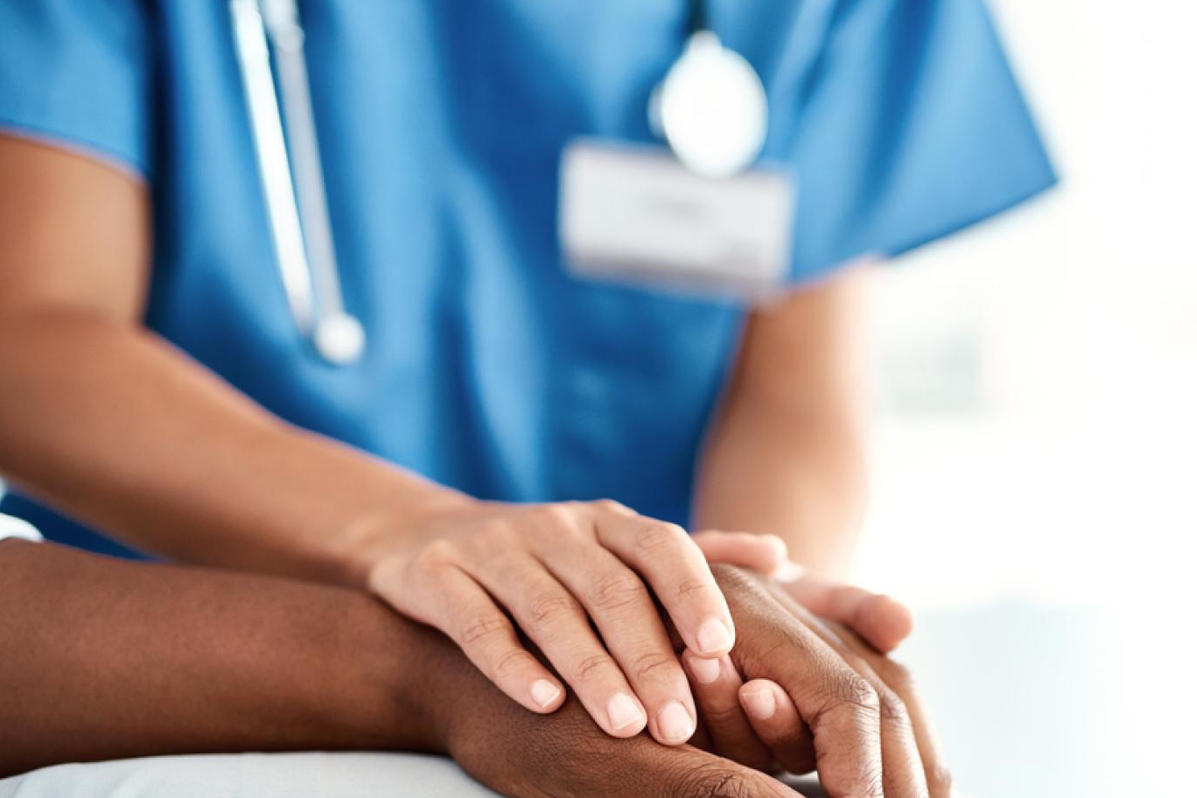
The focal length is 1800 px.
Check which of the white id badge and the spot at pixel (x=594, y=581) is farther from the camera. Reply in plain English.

The more distant is the white id badge.

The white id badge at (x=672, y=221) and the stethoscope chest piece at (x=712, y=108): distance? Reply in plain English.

The distance is about 3.8 cm.

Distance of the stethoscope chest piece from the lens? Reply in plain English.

Close to 56.5 cm.

